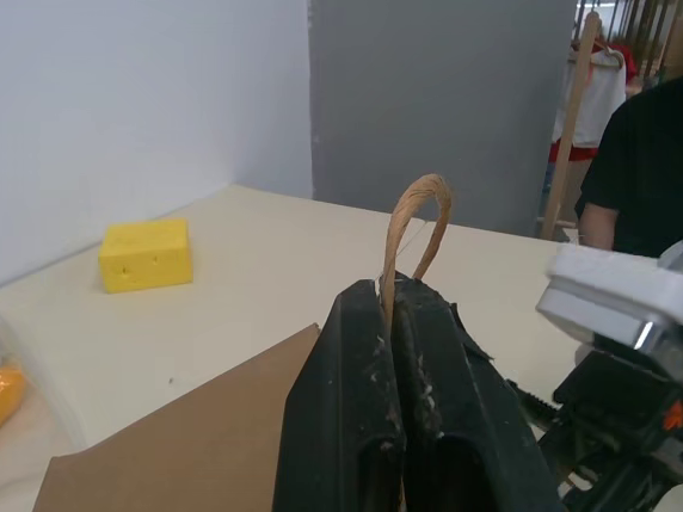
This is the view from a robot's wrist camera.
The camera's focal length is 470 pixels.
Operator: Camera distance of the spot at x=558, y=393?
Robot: ~7.2 in
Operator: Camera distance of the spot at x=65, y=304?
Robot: ~20.3 in
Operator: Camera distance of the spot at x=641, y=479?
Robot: ~6.3 in
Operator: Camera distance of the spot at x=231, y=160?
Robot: ~32.9 in
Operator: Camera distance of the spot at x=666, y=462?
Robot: ~6.1 in
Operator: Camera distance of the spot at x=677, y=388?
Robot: ~6.0 in
